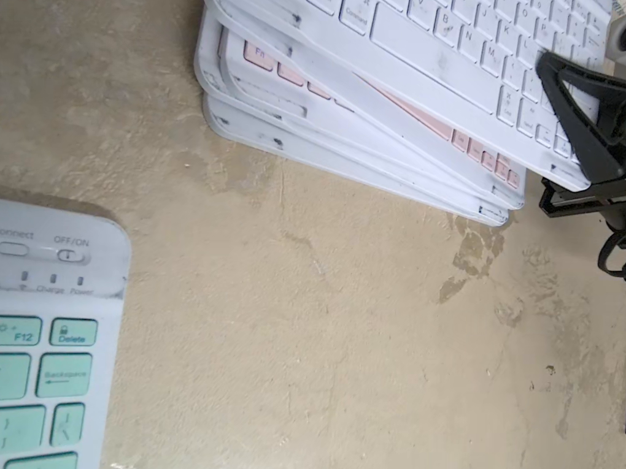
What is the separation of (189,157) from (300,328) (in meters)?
0.092

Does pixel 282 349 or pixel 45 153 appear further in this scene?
pixel 282 349

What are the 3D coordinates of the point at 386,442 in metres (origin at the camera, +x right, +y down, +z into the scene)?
(0.047, 0.123, 0.248)

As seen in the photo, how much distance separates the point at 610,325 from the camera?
443mm

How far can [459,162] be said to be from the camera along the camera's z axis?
25.2cm

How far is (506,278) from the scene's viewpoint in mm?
311

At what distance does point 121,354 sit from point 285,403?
0.080 meters

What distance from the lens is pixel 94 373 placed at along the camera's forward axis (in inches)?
6.46

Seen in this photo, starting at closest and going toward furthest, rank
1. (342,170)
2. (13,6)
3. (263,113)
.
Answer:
(13,6) < (263,113) < (342,170)

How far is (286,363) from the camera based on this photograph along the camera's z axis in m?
0.209

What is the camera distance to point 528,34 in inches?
9.11

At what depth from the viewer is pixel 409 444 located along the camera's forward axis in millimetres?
259

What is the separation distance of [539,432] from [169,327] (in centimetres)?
35.3

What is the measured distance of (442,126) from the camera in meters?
0.236

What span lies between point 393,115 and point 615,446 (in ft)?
1.755

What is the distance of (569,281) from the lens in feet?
1.225

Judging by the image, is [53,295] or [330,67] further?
[330,67]

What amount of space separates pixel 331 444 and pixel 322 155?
149mm

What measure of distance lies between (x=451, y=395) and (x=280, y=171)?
19.4cm

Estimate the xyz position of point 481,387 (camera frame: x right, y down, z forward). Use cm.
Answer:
(13.2, 11.2, 30.0)

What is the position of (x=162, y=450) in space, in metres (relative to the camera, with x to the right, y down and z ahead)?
(-0.061, 0.086, 0.179)

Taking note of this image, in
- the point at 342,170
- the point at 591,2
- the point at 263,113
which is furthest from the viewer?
the point at 591,2
